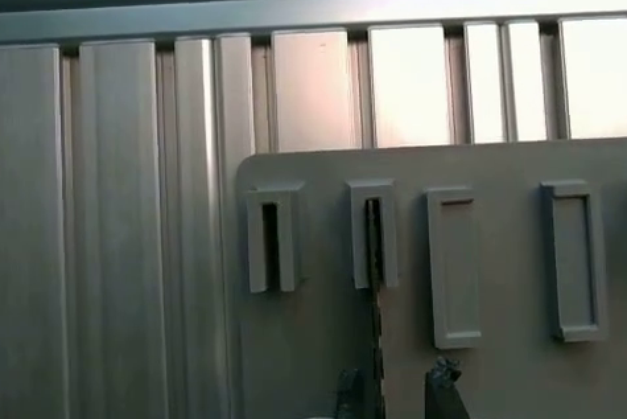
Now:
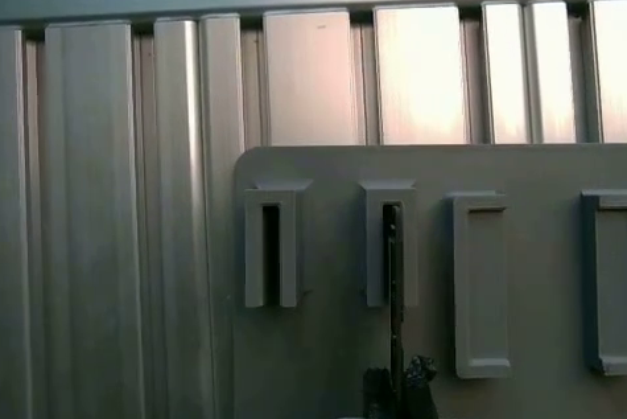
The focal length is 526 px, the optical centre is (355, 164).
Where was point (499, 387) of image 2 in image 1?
[480, 362]
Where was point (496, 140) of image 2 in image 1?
[476, 140]
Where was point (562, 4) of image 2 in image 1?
[535, 24]
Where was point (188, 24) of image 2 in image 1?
[204, 42]
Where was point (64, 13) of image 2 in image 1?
[95, 33]
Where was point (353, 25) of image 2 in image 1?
[350, 43]
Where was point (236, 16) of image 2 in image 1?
[248, 35]
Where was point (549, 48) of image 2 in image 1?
[524, 62]
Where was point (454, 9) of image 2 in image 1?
[440, 29]
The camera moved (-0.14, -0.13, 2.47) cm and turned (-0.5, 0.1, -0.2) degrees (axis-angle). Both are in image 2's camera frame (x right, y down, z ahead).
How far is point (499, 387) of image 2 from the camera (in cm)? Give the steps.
Same point in image 1: (480, 362)
Lens distortion: small
Corrected for the turn = (480, 362) rotated by (0.5, -0.1, 0.2) degrees = (478, 357)
Parallax in y = 357 - 387 = -30 px
Pixels from centre = 357 - 164 = 193 px
Depth = (focal length * move down - pixels from centre * move ahead) / parallax = (526 * (-0.13) - 193 * 2.47) / (-30) = (-68.38 - 476.71) / (-30) = -545.09 / (-30) = 18.2 cm
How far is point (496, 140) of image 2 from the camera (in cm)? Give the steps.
Same point in image 1: (476, 140)
Lens distortion: small
Corrected for the turn = (476, 140) rotated by (0.5, -0.1, 0.2) degrees = (475, 136)
Parallax in x = 475 - 496 = -21 px
Pixels from centre = 475 - 355 = 120 px
Depth = (focal length * move right - pixels from centre * move ahead) / parallax = (526 * (-0.14) - 120 * 2.47) / (-21) = (-73.64 - 296.4) / (-21) = -370.04 / (-21) = 17.6 cm
